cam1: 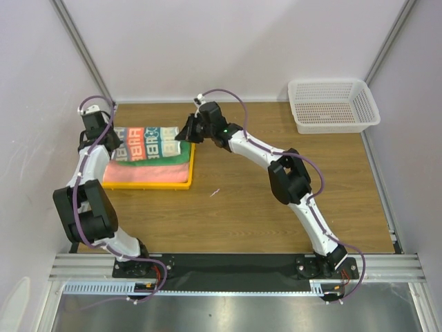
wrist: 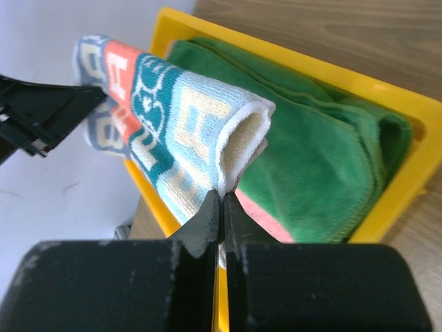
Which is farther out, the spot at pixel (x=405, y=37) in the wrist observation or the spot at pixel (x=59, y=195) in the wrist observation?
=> The spot at pixel (x=59, y=195) in the wrist observation.
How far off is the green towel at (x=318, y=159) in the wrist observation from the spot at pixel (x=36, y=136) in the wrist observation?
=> 10.4 inches.
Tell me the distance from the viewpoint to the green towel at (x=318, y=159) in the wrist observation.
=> 8.4 inches.
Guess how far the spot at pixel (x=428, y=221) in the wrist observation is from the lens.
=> 8.0 inches.
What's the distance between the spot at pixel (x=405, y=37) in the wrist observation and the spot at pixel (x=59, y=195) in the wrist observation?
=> 22.3 inches.
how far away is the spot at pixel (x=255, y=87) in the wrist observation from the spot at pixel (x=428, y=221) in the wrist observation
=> 7.1 inches.
